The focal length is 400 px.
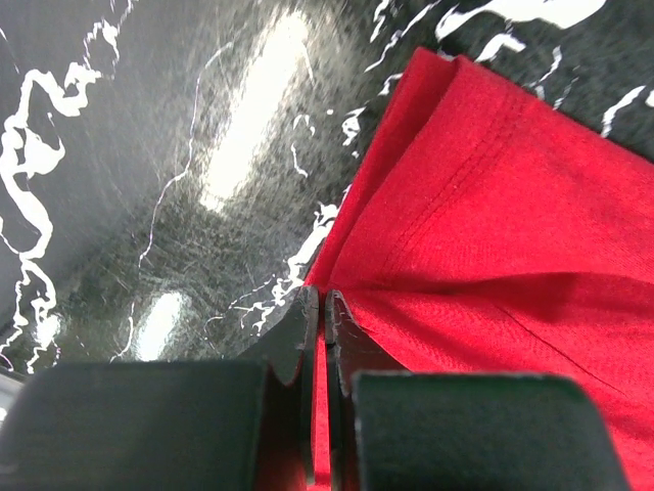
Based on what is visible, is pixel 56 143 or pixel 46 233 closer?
pixel 56 143

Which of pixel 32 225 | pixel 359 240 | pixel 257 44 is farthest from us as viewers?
pixel 32 225

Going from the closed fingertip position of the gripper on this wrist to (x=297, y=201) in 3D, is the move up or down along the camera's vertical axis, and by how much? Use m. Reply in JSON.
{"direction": "up", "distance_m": 0.038}

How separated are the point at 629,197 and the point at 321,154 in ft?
0.357

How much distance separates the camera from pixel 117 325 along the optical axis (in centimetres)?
20.1

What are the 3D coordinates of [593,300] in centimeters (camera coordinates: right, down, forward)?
(10.1, 1.9, 15.0)

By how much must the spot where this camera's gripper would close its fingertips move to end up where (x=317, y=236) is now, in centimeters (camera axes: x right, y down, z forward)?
(-0.3, -2.4, 1.6)

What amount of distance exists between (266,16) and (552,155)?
0.344 ft

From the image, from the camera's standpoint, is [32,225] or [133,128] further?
[32,225]

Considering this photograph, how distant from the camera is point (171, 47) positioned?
0.136 metres

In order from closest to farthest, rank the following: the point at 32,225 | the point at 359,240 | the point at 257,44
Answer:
the point at 257,44 < the point at 359,240 < the point at 32,225

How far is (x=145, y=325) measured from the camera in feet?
0.652

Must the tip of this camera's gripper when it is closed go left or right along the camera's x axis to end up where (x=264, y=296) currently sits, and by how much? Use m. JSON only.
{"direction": "left", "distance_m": 0.028}

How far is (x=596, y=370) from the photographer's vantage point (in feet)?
0.532

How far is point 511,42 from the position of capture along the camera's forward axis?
125 millimetres

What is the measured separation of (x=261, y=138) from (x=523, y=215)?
0.099 metres

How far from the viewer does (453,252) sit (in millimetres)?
147

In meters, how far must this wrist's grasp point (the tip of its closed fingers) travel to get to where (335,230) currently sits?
0.028

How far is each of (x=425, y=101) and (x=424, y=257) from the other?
0.180 ft

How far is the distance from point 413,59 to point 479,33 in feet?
0.071

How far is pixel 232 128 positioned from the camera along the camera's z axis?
0.482ft

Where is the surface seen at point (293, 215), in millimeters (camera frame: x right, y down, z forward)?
(-14, -14, 162)

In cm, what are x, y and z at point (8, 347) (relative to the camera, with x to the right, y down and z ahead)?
(-17.6, 5.4, 21.7)

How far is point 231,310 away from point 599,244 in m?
0.154

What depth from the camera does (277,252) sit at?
0.171m

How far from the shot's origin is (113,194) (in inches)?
6.51

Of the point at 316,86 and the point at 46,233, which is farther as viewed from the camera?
the point at 46,233
